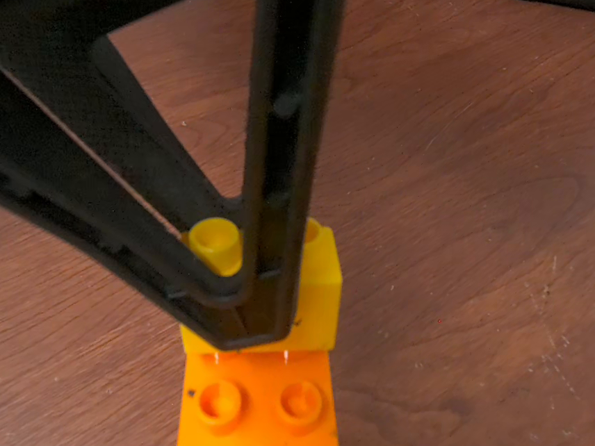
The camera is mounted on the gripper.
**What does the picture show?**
A black gripper is over a yellow toy brick attached to an orange one, on a brown wood-grain surface.

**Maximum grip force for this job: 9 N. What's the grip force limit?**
The grip force limit is 9 N.

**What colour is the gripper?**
Black

**Can you tell how much farther the camera is from the point at x=386, y=68 than from the point at x=260, y=244, in mm?**
231 millimeters.

**How far back from the lens is the top orange brick seen at x=256, y=442, in mm?**
85 millimeters from the camera.

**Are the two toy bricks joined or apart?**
Joined together

**Given the point at x=254, y=113 and the point at x=201, y=328, return the one closer to the camera.**
The point at x=254, y=113 is nearer.

